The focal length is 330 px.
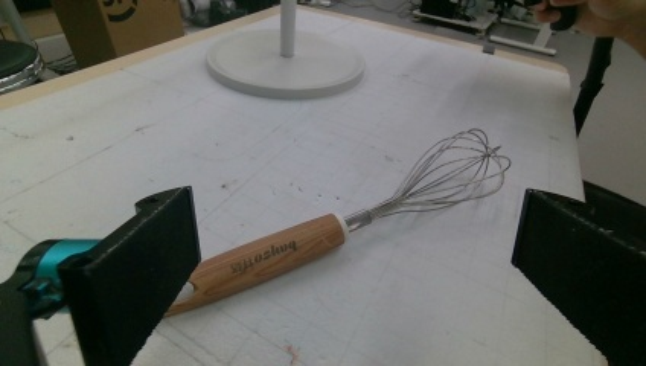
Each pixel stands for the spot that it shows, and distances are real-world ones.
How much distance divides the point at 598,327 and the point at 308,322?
0.140 m

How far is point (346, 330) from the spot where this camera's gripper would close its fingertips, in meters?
0.100

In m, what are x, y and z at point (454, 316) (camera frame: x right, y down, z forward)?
(0.077, 0.078, 0.193)

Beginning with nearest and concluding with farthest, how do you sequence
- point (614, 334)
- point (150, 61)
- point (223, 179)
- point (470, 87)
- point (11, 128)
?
point (614, 334)
point (223, 179)
point (11, 128)
point (150, 61)
point (470, 87)

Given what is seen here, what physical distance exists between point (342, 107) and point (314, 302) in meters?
0.245

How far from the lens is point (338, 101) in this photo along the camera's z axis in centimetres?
38.8

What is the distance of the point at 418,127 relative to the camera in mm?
360

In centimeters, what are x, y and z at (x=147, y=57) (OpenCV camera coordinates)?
(-23.4, -16.7, 43.7)

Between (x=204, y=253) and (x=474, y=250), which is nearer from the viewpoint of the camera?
(x=204, y=253)

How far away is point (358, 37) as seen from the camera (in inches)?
23.21

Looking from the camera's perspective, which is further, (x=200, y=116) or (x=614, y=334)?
(x=200, y=116)

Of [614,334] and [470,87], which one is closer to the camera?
[614,334]

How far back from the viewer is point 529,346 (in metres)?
0.183

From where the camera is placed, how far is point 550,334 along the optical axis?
190mm

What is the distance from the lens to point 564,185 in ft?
0.998

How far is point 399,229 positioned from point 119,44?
1.679 meters

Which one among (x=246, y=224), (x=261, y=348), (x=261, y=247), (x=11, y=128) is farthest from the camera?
(x=11, y=128)

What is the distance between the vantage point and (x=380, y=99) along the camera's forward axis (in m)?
0.402

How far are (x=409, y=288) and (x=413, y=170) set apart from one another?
126mm

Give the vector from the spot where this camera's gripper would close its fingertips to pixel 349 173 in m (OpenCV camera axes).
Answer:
(0.013, -0.016, 0.173)

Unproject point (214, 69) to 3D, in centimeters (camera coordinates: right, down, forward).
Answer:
(-13.2, -13.7, 39.7)

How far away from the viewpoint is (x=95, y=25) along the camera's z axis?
1414 millimetres

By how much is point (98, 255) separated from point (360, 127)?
0.308 metres

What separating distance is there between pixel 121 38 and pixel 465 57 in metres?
1.505

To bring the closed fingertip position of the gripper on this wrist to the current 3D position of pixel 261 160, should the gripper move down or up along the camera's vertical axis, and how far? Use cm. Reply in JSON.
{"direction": "up", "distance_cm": 2.7}

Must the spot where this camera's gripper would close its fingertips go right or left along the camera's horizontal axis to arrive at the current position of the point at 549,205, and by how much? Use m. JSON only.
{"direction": "right", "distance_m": 0.046}

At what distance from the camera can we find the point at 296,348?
0.171 metres
